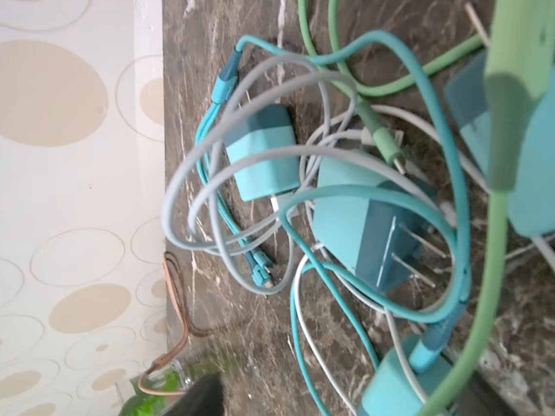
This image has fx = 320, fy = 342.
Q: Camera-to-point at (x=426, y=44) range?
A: 4.2 inches
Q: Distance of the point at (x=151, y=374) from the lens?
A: 23.1 inches
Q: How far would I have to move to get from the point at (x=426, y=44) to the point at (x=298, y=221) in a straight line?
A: 4.8 inches
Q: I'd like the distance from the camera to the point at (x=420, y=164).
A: 4.8 inches
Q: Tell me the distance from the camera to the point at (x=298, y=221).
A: 8.0 inches
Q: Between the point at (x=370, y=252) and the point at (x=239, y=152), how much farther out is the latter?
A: 2.7 inches
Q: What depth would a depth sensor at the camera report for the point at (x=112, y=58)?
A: 14.6 inches
